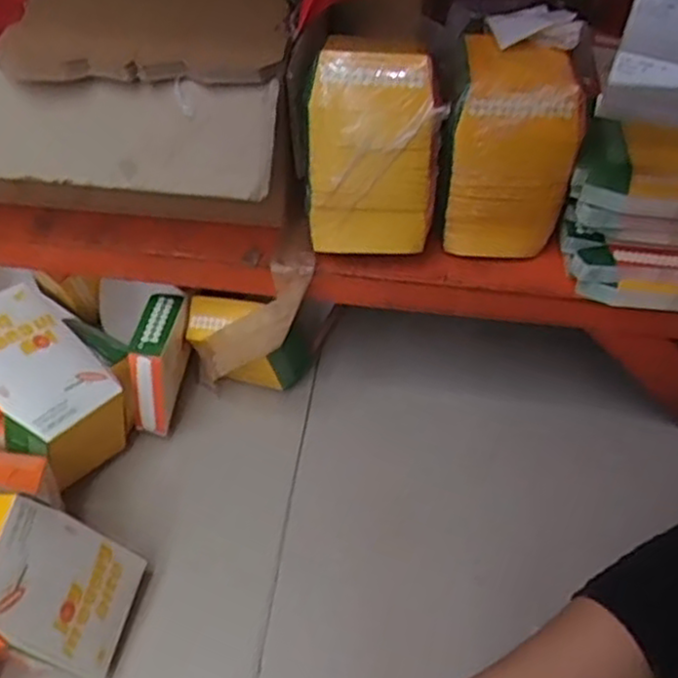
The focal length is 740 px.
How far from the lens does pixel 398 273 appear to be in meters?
0.706

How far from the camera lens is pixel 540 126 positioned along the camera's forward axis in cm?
61.9

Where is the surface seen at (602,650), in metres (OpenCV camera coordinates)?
(0.141, 0.167, 0.399)

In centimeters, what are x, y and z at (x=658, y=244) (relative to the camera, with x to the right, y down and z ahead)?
(28.5, -8.4, 66.1)

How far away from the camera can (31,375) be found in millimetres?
699

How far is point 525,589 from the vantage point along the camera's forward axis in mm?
836

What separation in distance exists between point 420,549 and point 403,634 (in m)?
0.092

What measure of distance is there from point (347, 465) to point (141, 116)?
44.0 centimetres

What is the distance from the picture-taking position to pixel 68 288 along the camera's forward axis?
2.836 ft

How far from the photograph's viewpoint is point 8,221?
75.4 cm

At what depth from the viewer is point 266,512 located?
0.827m

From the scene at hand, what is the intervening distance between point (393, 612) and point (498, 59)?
57.9cm

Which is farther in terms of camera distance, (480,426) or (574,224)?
(480,426)

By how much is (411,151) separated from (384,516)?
42.5cm

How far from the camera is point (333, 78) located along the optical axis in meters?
0.624

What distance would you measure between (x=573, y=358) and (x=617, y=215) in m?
0.247

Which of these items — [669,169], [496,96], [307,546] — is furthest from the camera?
[307,546]

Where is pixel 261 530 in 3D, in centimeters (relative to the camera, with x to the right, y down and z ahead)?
(-8.5, 21.1, 82.3)

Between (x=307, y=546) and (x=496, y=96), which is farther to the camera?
(x=307, y=546)

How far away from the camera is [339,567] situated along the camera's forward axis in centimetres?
83.3

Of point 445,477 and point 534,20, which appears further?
point 445,477

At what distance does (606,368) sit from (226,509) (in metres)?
0.452

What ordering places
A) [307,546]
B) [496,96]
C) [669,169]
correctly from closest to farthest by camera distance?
[496,96], [669,169], [307,546]
